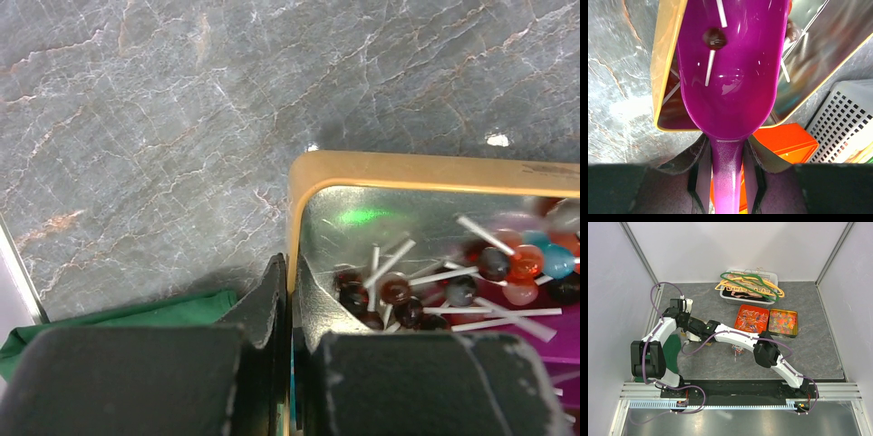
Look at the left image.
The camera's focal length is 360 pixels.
[request] The surface at (135, 222) or the surface at (377, 70): which one is farther away from the camera?
[reply] The surface at (135, 222).
[request] How far back from the lens is the surface at (248, 271)?
[reply] Estimated at 9.4 inches.
[request] The surface at (102, 290) and the surface at (506, 233): which of them is farther from the lens?
[reply] The surface at (102, 290), by depth.
[request] Find the distance between the surface at (248, 271) and the surface at (510, 314).
[reply] The distance is about 6.1 inches.
[request] i need the depth for the surface at (510, 314)
[reply] I'd say 7.3 inches.
[request] What is the distance between the camera and the surface at (366, 69)?
[reply] I'd say 7.5 inches.
[request] How far is the surface at (366, 69) away from the surface at (135, 222)?
[reply] Around 7.0 inches.
[request] I'd like to know the distance between the surface at (377, 70) and the surface at (506, 233).
[reply] Somewhere around 4.2 inches.
